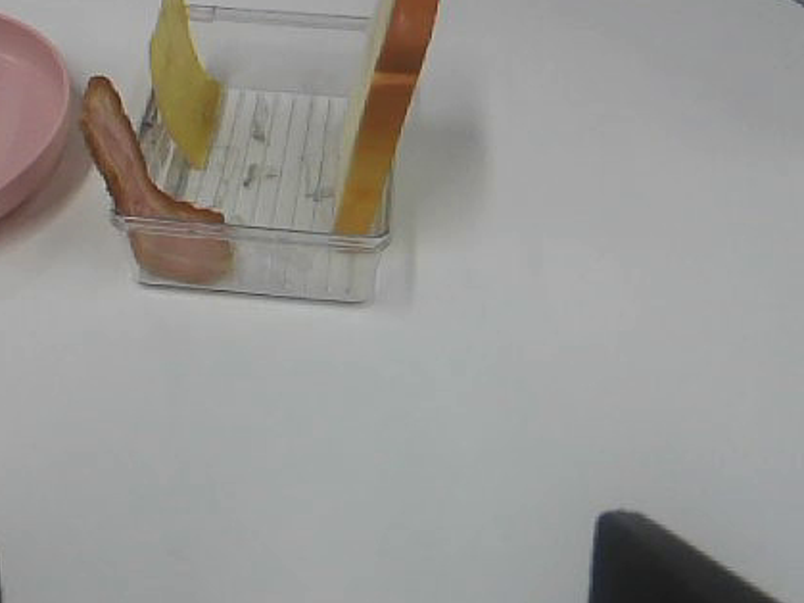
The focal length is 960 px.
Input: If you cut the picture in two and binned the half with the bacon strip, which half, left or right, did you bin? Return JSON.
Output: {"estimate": "left"}
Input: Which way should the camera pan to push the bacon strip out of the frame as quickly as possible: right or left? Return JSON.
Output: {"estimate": "right"}
